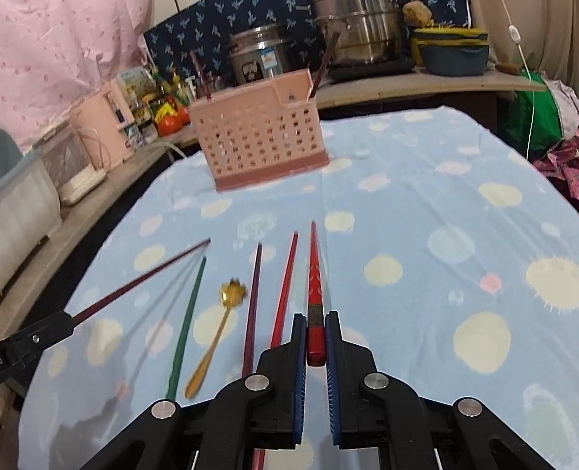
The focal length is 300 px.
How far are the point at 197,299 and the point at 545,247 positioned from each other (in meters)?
0.34

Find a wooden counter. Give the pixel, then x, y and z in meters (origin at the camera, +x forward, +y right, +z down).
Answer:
(412,89), at (0.656, 0.302, -0.372)

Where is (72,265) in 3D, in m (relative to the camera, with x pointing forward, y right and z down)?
(0.455, -0.408, 0.051)

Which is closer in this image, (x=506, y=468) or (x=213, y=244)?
(x=506, y=468)

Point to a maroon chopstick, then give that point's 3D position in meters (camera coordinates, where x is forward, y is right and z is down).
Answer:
[252, 306], at (0.260, -0.033, 0.063)

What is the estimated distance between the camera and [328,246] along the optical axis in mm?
295

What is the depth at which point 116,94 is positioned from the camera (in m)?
0.71

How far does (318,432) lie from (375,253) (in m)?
0.17

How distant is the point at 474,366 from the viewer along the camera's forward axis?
159 mm

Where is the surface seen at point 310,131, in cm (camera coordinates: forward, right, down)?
(42.6, 2.9, -15.1)

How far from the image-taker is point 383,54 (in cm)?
80.1

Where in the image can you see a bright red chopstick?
(315, 272)

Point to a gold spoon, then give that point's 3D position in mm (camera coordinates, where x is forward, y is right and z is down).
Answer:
(217, 336), at (247, -64, 87)

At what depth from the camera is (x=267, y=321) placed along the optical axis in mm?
245

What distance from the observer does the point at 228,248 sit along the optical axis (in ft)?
1.12

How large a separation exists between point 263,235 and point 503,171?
0.32m

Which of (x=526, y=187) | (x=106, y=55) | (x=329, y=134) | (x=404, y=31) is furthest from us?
(x=106, y=55)

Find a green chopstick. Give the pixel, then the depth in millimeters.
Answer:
(186, 325), 266 millimeters

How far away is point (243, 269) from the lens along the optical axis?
1.006 ft

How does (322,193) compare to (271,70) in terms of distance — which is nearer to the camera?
(322,193)

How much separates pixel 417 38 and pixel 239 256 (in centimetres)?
83.9

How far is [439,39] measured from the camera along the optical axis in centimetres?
62.5
